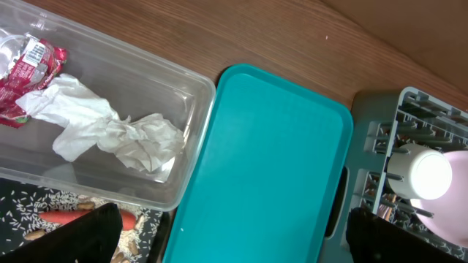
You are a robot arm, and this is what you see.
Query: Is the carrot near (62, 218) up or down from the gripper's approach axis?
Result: Down.
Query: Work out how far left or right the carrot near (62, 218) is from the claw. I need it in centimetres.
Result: 25.5 centimetres to the left.
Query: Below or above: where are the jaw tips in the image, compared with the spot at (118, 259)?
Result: Above.
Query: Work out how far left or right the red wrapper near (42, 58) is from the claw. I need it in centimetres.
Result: 24.6 centimetres to the left.
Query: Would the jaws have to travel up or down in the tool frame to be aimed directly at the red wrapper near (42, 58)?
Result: Up.
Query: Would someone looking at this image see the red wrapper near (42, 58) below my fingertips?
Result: No.
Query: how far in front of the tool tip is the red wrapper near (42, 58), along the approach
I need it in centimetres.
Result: Approximately 24.0 centimetres.
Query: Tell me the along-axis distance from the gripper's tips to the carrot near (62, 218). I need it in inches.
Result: Approximately 7.3 inches.
